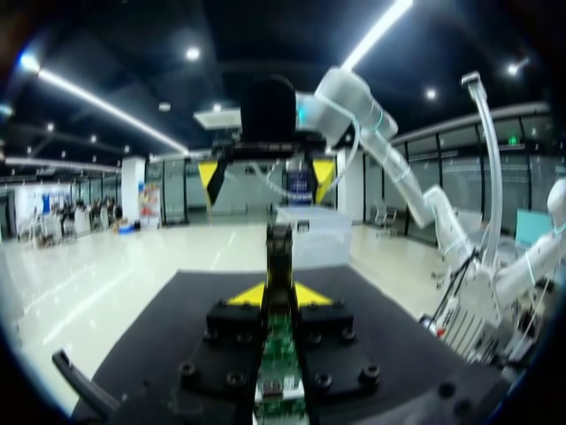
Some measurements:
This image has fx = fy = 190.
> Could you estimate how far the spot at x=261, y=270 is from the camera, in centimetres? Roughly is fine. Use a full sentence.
Looking through the camera, the spot at x=261, y=270 is about 246 cm away.
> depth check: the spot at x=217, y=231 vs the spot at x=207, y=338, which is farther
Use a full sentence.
Of the two, the spot at x=217, y=231 and the spot at x=207, y=338, the farther is the spot at x=217, y=231.
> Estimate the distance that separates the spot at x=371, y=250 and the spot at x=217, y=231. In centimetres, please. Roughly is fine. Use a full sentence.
The straight-line distance between the spot at x=371, y=250 and the spot at x=217, y=231 is 373 cm.
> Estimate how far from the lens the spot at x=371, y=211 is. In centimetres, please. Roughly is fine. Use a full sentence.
Measured from the camera, the spot at x=371, y=211 is 545 cm away.
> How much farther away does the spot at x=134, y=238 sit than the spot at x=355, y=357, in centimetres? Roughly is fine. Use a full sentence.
Relative to the spot at x=355, y=357, the spot at x=134, y=238 is further back by 354 cm.
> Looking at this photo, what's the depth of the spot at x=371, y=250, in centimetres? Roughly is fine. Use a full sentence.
The image puts the spot at x=371, y=250 at a depth of 327 cm.
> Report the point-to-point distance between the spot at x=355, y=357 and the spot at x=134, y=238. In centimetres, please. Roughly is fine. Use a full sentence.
From the spot at x=355, y=357 to the spot at x=134, y=238 it is 526 cm.
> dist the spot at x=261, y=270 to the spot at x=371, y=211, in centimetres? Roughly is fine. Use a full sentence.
The vector from the spot at x=261, y=270 to the spot at x=371, y=211 has a length of 438 cm.
